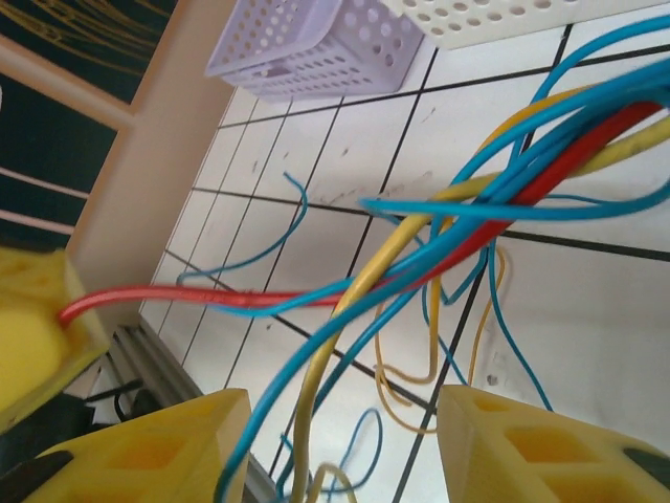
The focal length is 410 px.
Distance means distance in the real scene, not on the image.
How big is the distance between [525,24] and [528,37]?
0.010 meters

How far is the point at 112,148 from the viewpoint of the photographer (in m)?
0.615

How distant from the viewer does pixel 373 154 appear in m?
0.325

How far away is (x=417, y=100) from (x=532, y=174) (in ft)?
0.866

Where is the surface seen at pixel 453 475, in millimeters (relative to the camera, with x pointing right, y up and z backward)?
(23, -43, -81)

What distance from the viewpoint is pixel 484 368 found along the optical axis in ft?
0.662

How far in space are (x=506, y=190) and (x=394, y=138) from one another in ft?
0.838

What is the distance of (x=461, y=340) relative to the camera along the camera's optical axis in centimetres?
21.6

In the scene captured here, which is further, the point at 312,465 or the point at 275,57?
the point at 275,57

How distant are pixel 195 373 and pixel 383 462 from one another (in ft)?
0.833

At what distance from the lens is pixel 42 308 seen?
0.293 feet

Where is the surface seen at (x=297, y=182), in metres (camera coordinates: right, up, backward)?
(-0.035, 0.070, -0.395)

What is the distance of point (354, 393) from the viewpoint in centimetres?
25.7

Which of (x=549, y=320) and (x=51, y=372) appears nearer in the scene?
(x=51, y=372)

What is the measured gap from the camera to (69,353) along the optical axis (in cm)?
9.1

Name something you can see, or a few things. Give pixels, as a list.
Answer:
- knotted cables (483, 221)

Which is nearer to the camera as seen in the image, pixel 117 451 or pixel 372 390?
pixel 117 451

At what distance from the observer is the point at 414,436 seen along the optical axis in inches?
8.56
